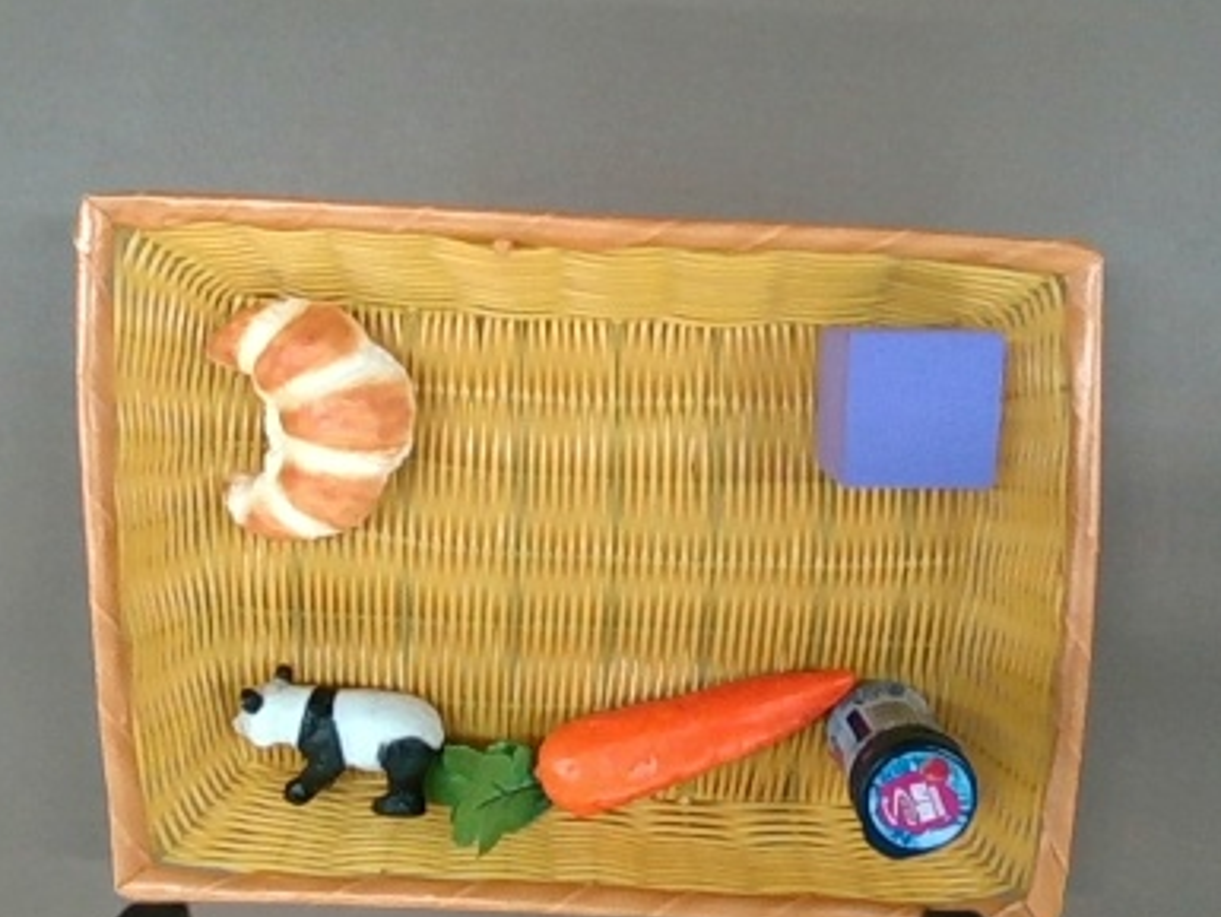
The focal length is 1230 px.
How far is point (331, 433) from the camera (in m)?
0.485
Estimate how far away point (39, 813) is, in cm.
56.5
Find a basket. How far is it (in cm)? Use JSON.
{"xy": [610, 521], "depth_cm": 54.2}
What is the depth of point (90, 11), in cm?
51.3
